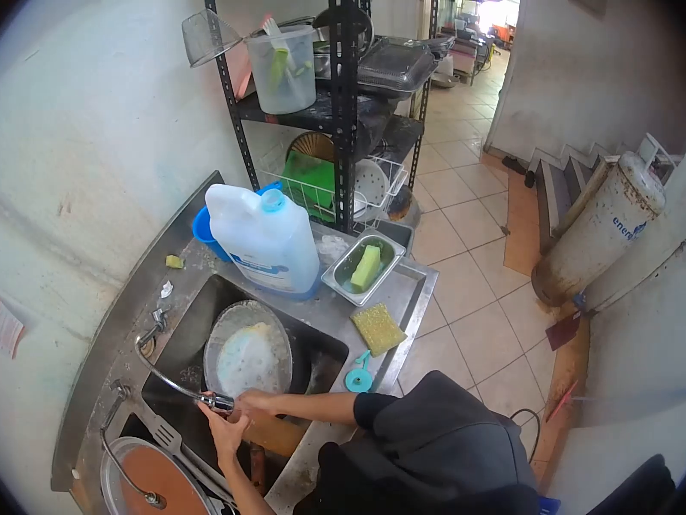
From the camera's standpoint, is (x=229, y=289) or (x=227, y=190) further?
(x=229, y=289)

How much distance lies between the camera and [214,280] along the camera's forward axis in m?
0.72

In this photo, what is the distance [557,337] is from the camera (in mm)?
1231

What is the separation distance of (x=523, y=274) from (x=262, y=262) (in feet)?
5.69

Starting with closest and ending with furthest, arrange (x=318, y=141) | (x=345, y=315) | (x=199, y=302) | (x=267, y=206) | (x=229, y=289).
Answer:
(x=267, y=206), (x=345, y=315), (x=199, y=302), (x=229, y=289), (x=318, y=141)

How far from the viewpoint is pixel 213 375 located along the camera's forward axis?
73.5cm

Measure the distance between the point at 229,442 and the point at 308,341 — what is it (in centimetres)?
49.3

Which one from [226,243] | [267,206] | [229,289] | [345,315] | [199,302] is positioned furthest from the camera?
[229,289]

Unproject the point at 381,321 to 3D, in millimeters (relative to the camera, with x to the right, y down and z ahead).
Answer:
(86, 143, 580)

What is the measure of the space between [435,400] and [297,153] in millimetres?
973

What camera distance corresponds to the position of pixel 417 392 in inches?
12.59

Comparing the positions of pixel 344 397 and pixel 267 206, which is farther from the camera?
pixel 344 397

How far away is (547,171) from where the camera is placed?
1770 mm

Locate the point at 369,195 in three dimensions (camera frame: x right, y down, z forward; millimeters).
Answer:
(98, -224, 944)

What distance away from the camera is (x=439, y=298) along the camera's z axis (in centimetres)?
146.6

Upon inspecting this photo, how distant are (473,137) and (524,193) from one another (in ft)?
2.96

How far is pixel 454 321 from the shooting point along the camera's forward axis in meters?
1.40

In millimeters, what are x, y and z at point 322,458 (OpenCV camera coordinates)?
(-29, 300, 310)

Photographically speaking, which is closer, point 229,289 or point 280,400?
point 280,400

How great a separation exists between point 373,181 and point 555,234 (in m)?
1.44

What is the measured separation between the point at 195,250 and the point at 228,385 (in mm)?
450

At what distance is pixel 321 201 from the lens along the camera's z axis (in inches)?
37.40

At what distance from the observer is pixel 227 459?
35.9cm
